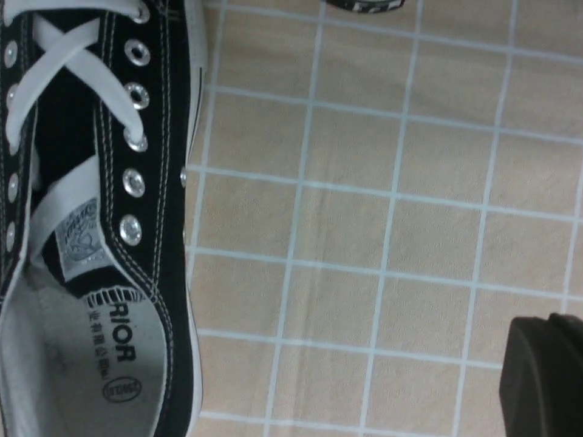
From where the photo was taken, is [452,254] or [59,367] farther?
[452,254]

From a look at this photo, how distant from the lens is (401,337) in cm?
27.1

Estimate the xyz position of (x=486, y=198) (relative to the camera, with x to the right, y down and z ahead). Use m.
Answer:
(0.098, -0.010, 0.270)

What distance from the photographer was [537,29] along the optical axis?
26.9cm

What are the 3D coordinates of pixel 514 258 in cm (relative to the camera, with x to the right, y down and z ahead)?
(11.3, 2.0, 27.0)

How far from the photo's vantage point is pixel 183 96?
0.732ft

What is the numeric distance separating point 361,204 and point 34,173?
0.143 meters

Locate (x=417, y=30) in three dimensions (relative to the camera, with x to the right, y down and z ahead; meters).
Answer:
(0.062, -0.093, 0.270)

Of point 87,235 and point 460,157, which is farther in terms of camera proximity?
point 460,157

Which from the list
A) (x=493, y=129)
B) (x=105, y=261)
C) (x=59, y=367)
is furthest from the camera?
(x=493, y=129)

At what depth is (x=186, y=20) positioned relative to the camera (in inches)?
9.14

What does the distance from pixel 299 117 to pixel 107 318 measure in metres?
0.129

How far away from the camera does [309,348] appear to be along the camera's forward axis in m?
0.271

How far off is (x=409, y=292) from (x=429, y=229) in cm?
3.3

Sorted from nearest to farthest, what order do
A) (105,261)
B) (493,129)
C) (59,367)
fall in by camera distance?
(105,261), (59,367), (493,129)

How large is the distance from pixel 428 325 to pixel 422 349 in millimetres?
12

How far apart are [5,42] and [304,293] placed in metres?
0.164

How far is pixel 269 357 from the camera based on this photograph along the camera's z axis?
271 mm

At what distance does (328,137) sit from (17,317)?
0.505 feet

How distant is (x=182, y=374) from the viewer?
21.4 cm

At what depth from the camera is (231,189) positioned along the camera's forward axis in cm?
27.1

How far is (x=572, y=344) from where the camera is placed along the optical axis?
99 mm

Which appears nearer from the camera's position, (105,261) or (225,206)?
(105,261)
